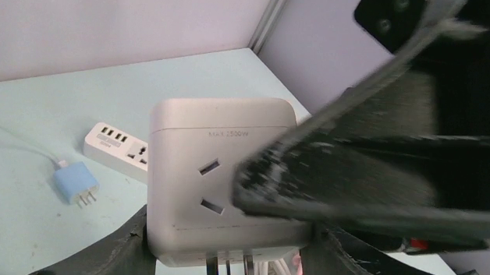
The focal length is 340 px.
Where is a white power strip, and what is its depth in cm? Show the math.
Position in the image: (112, 147)
Opposite edges: (112, 167), (127, 134)
Span in the image = sqrt((127 - 112)^2 + (167 - 134)^2) = 36 px
True span: about 5.6 cm
Depth = focal length * true span / span in the image = 340 * 5.6 / 36 = 52.9 cm
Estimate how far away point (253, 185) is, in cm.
9.3
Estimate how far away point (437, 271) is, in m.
0.662
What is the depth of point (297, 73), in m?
0.843
